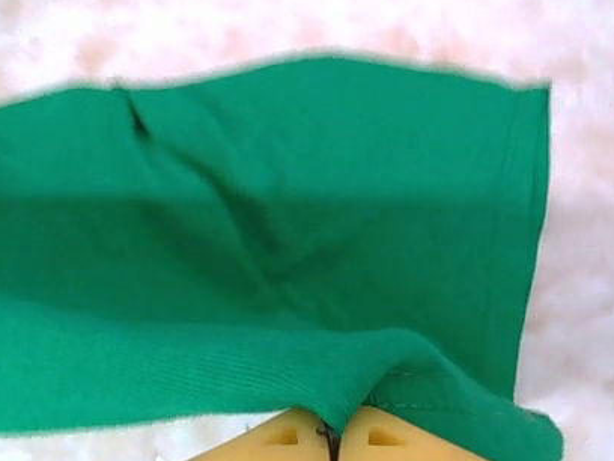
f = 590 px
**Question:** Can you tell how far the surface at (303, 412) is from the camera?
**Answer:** It's 0.092 m away.

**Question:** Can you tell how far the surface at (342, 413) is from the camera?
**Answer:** It's 0.086 m away.

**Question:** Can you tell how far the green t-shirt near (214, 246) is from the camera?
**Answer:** It's 0.346 m away.

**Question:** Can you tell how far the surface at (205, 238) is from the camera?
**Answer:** It's 0.349 m away.

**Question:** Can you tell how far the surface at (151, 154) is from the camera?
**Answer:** It's 0.382 m away.

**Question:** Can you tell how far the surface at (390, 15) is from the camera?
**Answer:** It's 0.463 m away.

